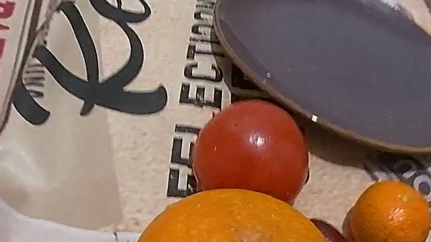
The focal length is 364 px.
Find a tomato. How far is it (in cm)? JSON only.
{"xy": [249, 150], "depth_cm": 13.8}
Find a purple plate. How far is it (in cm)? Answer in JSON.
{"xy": [345, 65], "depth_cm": 23.3}
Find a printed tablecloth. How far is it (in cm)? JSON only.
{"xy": [26, 162], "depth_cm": 15.4}
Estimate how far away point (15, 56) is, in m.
0.196
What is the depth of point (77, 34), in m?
0.210
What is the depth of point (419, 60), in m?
0.253
